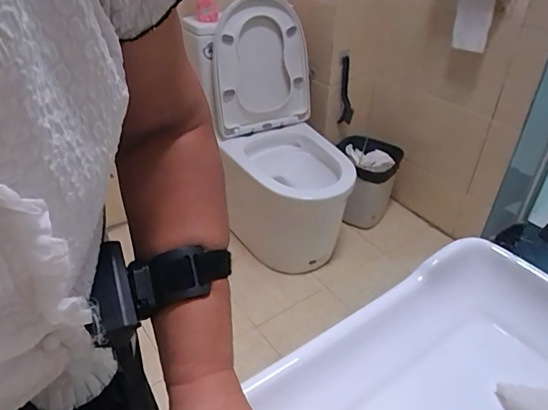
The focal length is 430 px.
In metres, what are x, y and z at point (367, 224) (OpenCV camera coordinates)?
(0.384, 0.080, 1.786)

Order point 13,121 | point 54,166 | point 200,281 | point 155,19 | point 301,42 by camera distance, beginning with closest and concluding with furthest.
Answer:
point 13,121, point 54,166, point 155,19, point 200,281, point 301,42

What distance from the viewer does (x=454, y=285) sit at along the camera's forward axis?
43.3 cm

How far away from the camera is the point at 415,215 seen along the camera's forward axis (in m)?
1.920

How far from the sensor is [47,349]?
0.263m

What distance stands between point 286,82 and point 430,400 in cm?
132.9

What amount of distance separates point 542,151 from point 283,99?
46.15 inches

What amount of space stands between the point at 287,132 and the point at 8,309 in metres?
1.570

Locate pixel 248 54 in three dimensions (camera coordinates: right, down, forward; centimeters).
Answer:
(-9.1, -53.3, 152.6)

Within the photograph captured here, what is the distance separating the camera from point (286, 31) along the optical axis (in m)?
1.468

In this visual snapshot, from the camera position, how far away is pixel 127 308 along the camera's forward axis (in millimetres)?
294

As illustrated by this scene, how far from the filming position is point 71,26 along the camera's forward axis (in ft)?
0.610

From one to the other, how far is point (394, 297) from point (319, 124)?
1.387m

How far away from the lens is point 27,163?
0.170 meters

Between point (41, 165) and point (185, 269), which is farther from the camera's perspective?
point (185, 269)

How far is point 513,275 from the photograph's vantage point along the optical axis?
0.427 meters

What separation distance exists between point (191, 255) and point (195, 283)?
0.80 inches

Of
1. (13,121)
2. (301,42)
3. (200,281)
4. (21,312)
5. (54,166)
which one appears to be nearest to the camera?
(13,121)

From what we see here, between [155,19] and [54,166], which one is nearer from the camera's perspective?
[54,166]

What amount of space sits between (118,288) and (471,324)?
12.73 inches

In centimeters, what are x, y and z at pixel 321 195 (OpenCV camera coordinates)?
(16.9, -3.3, 152.0)

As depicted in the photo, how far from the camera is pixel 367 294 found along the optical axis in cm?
159.4

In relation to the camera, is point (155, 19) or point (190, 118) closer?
point (155, 19)
